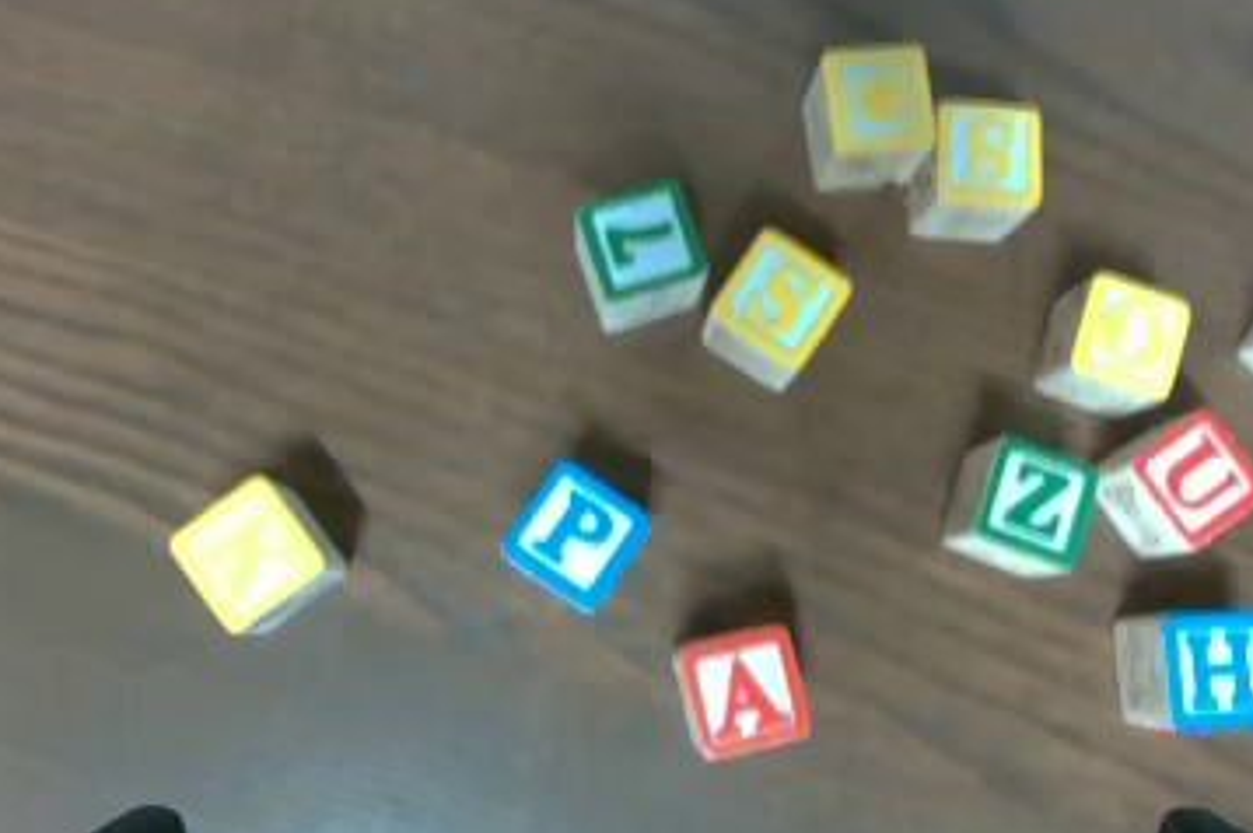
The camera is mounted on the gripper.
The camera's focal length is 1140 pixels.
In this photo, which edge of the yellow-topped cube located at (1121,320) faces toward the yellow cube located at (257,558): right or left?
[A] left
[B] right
A

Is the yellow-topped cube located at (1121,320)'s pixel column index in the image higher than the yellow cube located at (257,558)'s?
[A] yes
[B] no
A

